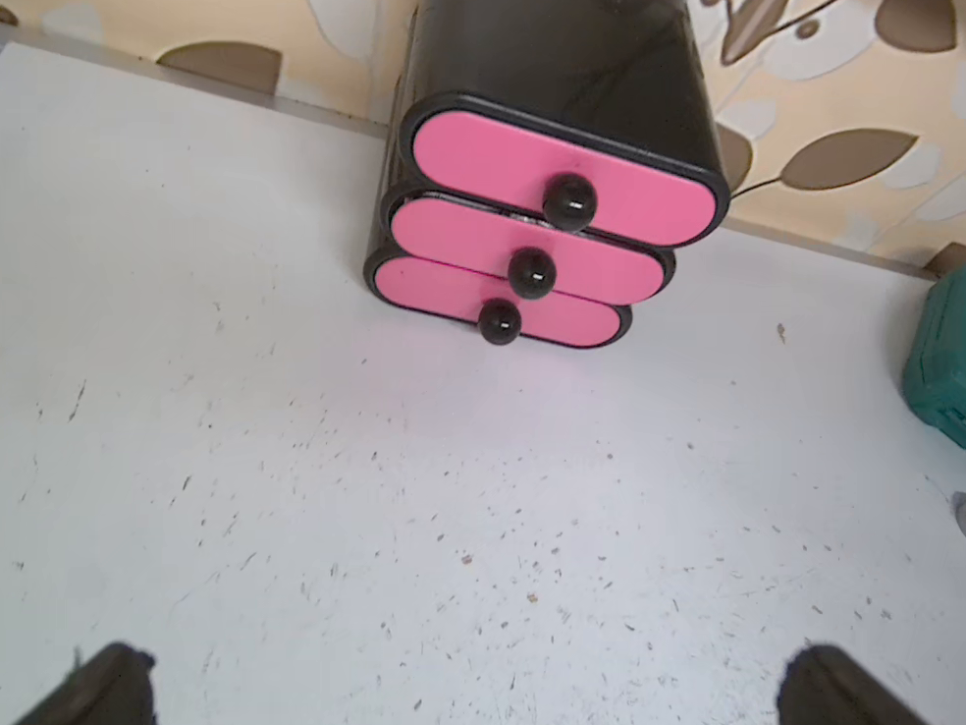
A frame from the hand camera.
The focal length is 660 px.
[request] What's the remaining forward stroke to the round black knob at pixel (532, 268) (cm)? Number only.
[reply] 30.1
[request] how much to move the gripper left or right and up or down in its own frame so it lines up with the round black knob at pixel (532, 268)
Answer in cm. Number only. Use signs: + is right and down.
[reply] (3.5, 7.3)
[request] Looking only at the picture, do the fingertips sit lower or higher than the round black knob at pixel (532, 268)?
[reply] lower
